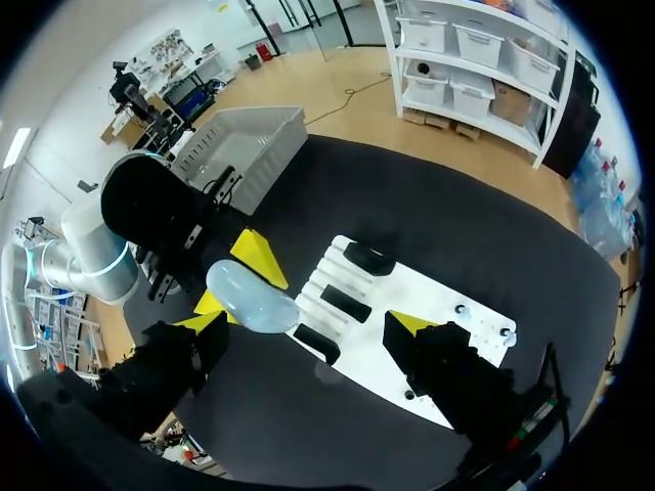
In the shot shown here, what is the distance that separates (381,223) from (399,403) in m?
0.249

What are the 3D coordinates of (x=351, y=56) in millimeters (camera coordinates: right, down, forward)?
(498, -2432, 2096)

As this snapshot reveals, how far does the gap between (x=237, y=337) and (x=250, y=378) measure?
2.77 inches

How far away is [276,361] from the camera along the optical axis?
267mm

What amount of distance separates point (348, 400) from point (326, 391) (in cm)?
3.1

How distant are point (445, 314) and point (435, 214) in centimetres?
14.3

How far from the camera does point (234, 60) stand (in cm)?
303.9

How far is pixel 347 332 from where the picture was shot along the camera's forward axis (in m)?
0.251

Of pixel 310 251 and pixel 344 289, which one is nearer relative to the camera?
pixel 344 289

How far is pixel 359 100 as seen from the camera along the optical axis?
1.610 metres

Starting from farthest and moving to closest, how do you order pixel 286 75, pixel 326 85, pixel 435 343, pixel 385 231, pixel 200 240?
1. pixel 286 75
2. pixel 326 85
3. pixel 385 231
4. pixel 200 240
5. pixel 435 343

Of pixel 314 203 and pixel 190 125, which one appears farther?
pixel 190 125

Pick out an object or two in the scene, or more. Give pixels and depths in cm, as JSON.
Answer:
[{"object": "white board", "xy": [420, 308], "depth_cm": 23.2}, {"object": "earbud case", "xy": [251, 297], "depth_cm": 9.8}, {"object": "grey box", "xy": [241, 143], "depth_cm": 52.2}]

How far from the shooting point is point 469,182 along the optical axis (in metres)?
0.275

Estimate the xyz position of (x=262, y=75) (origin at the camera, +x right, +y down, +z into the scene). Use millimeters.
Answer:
(-821, -2602, 2647)

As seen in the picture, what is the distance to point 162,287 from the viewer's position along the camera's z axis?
0.486ft

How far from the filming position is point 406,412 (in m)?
0.184

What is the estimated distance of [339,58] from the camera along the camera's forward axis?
84.72 inches
